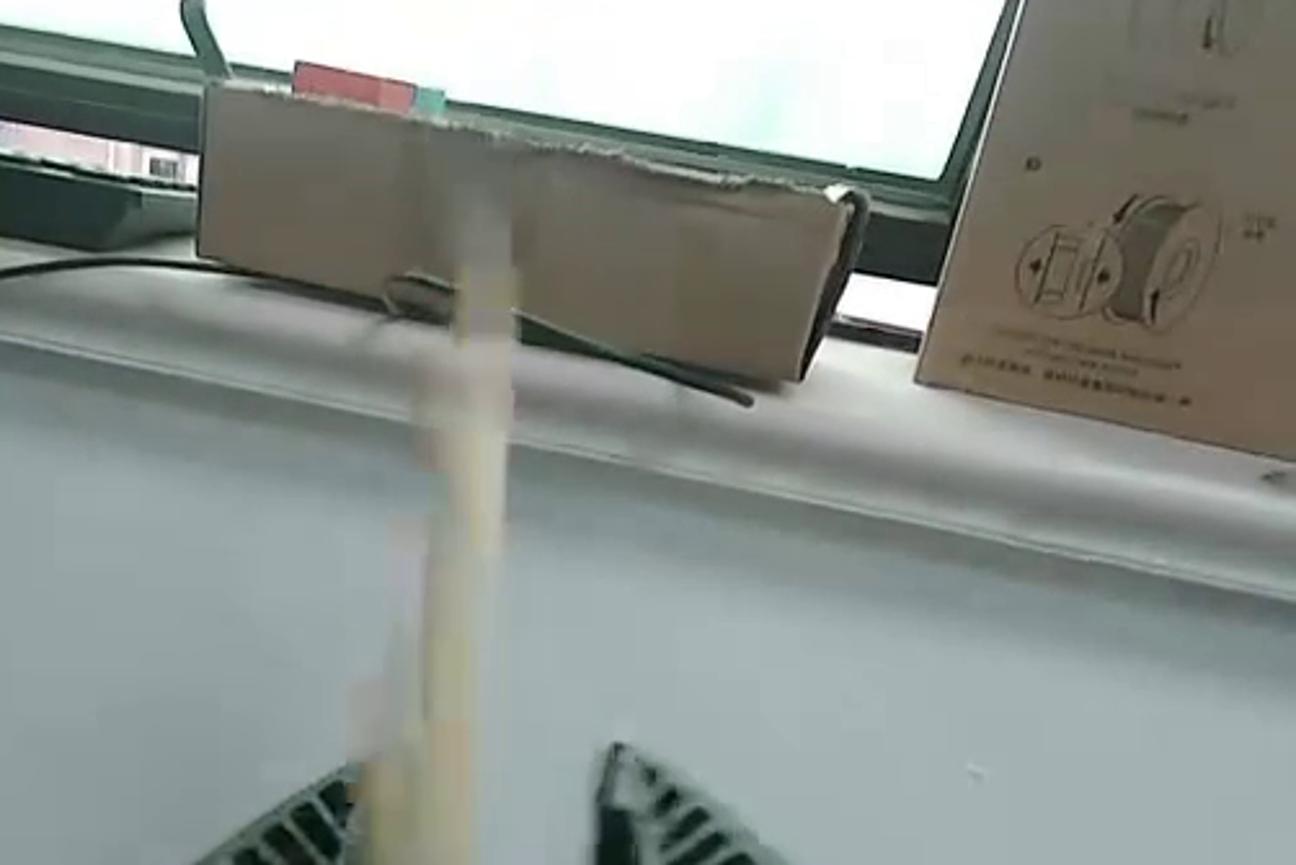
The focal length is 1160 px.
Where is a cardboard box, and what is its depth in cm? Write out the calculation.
Location: (703, 269)
Edges: (202, 176), (837, 292)
Size in the image = sqrt((837 - 202)^2 + (292 - 176)^2) = 646 px
Real size: about 17.5 cm
Depth = focal length * real size / size in the image = 1160 * 17.5 / 646 = 31.4 cm
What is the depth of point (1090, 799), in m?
0.367
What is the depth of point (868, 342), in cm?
45.6
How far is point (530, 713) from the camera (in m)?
0.391
